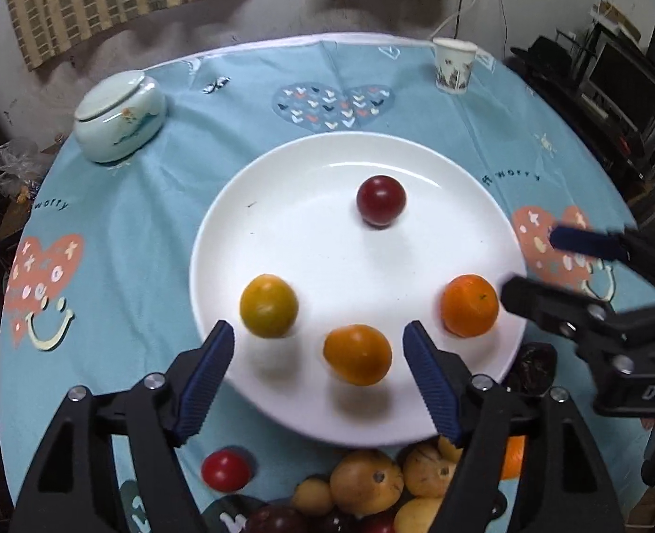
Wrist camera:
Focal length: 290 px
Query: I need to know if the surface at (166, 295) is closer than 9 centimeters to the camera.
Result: no
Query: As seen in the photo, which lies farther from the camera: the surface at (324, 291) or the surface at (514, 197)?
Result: the surface at (514, 197)
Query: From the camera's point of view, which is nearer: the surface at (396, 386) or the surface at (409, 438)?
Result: the surface at (409, 438)
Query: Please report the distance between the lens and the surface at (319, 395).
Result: 17.5 centimeters
